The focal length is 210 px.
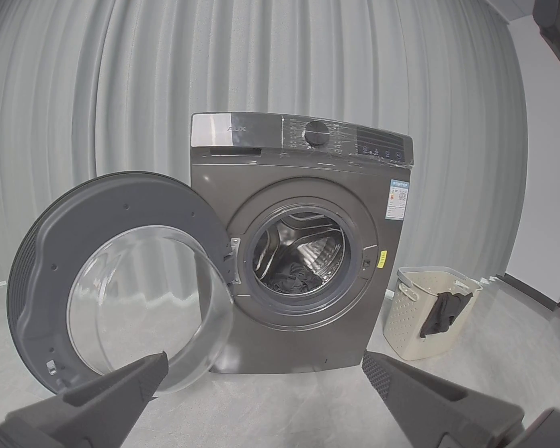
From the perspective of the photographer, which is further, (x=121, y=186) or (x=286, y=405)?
(x=286, y=405)

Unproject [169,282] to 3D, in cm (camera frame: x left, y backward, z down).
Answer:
(20.4, -34.4, 10.6)

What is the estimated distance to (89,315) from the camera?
0.206m

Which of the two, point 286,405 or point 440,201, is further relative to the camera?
point 440,201

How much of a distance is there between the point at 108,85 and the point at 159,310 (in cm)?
115.0

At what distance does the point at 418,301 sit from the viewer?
70.4cm

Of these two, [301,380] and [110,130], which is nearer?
[301,380]

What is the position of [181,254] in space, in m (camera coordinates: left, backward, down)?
(0.182, -0.359, 0.055)

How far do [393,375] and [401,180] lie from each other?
1.950ft

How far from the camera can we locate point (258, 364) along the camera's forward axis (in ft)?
2.073

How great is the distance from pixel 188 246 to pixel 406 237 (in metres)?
1.319

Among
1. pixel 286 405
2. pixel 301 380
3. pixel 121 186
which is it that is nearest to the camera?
pixel 121 186

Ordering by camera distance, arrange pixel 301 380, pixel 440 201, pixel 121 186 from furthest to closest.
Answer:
1. pixel 440 201
2. pixel 301 380
3. pixel 121 186

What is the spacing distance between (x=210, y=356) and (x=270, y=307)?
0.858 feet

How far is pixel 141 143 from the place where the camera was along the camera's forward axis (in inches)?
34.60

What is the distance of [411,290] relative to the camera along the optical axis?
751 millimetres

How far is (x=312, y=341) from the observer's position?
634 mm

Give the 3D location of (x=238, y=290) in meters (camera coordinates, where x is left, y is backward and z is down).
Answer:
(0.119, -0.569, 0.190)

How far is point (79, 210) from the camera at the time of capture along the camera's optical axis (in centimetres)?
19.9

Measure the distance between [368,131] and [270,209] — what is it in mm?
328

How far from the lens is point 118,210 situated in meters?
0.248

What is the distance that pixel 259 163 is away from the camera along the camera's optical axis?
0.493 m

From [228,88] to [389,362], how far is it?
1.175 metres
